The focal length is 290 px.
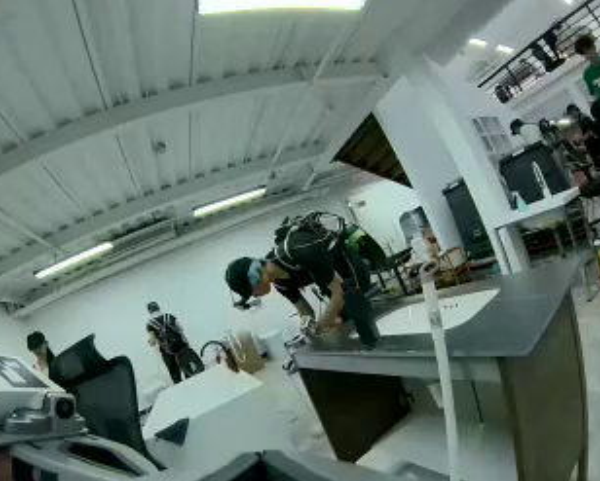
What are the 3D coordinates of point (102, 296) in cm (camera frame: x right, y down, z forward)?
(-297.3, 75.4, 381.2)

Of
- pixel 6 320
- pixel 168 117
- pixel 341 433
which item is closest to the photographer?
pixel 341 433

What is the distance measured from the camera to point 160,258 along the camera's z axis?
4277 millimetres

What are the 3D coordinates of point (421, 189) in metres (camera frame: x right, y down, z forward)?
(1.481, -0.645, 3.581)

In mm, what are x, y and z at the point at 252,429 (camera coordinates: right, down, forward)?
(-235, 974, 1312)

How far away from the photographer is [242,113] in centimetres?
301.5

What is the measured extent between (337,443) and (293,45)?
2.892 m

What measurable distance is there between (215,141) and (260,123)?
0.539m

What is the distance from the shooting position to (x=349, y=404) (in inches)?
41.81

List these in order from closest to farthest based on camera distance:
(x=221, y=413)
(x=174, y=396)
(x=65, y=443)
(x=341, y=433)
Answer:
(x=65, y=443)
(x=341, y=433)
(x=221, y=413)
(x=174, y=396)

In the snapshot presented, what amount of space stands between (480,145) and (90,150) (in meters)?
3.603

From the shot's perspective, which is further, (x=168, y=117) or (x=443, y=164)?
(x=443, y=164)

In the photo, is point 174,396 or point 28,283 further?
point 28,283

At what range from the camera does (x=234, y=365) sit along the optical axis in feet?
6.550

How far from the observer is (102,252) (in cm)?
361.0

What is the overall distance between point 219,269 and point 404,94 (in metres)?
3.511

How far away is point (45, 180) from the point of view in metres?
2.168

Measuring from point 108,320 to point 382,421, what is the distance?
419.7cm

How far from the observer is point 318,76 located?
265.9 centimetres

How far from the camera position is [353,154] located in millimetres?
4742

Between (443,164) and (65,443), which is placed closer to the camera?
(65,443)

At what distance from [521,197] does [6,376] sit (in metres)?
3.254

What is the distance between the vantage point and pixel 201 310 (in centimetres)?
424.4
